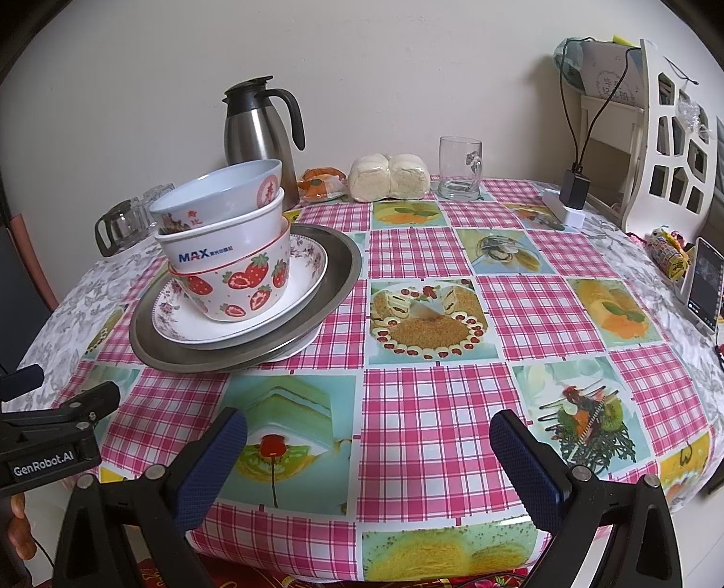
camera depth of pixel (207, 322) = 242 mm
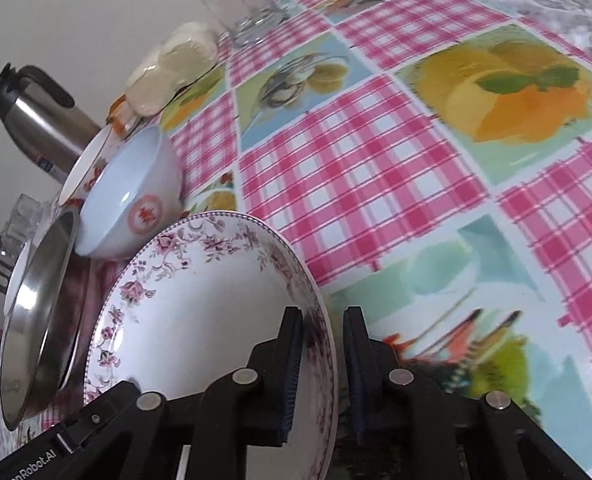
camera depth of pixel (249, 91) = 280 mm
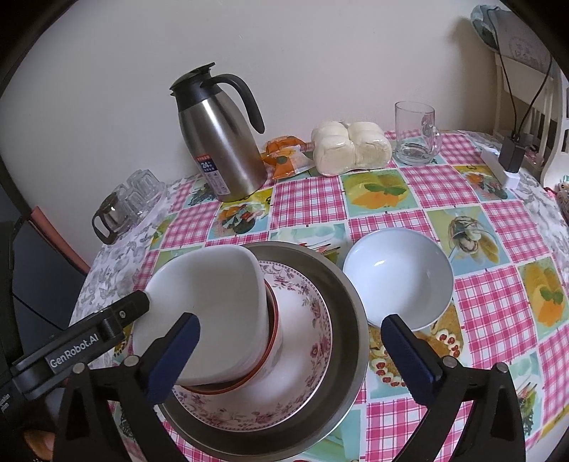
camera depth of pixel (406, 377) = 73 mm
